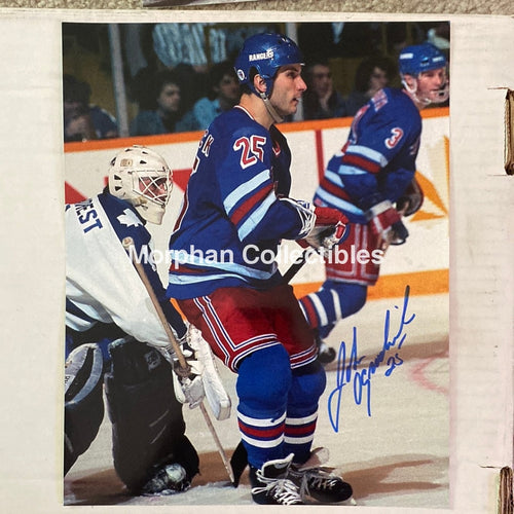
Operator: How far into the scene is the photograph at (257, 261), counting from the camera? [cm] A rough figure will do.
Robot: 69 centimetres
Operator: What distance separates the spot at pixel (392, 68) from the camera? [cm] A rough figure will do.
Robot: 68 centimetres
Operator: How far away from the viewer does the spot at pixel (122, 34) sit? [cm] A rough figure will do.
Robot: 68 centimetres
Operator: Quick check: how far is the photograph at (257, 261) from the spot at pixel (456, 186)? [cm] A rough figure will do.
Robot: 11 centimetres
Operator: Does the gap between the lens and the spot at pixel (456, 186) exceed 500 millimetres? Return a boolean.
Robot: true
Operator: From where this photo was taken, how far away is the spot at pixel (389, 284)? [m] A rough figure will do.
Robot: 0.69 metres
